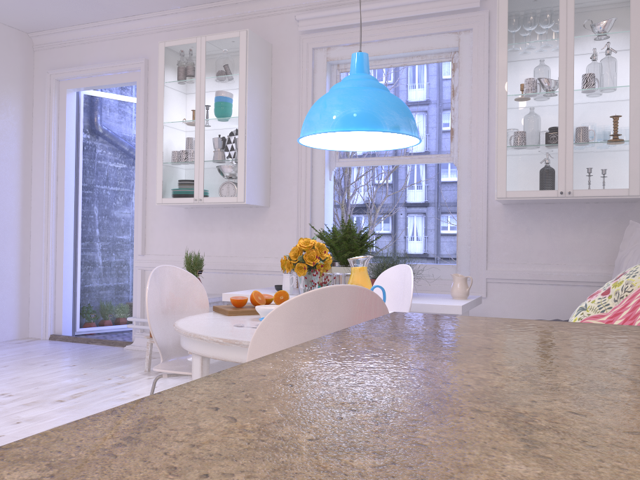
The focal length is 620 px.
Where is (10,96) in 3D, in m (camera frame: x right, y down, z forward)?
(-2.89, -1.34, 5.76)

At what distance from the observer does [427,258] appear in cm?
786

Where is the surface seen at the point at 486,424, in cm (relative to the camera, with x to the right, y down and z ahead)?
(9, 10, 35)

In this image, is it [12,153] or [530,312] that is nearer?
[530,312]

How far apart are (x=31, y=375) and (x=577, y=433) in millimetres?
4601

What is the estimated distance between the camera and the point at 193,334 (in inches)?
83.9

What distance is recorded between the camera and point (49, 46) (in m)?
5.91

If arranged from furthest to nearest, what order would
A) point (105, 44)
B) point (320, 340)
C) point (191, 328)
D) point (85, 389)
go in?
point (105, 44) → point (85, 389) → point (191, 328) → point (320, 340)

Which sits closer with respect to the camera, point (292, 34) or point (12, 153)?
point (292, 34)

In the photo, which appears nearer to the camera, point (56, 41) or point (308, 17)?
point (308, 17)

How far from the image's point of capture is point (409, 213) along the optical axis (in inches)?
313

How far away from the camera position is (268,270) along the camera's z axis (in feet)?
16.3

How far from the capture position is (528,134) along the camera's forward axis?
385 cm

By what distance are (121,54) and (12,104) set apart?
1175 mm

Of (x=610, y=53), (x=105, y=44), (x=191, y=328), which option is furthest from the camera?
(x=105, y=44)

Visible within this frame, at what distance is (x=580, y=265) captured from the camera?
13.4ft

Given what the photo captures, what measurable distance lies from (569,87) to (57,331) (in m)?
4.88

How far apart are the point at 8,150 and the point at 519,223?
457 centimetres

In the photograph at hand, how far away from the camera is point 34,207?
5.97 meters

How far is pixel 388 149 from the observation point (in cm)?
307

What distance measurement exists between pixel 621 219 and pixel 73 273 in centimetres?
480

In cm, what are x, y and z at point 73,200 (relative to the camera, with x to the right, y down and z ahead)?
(-240, -39, 603)

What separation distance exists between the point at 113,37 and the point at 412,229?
13.8 ft
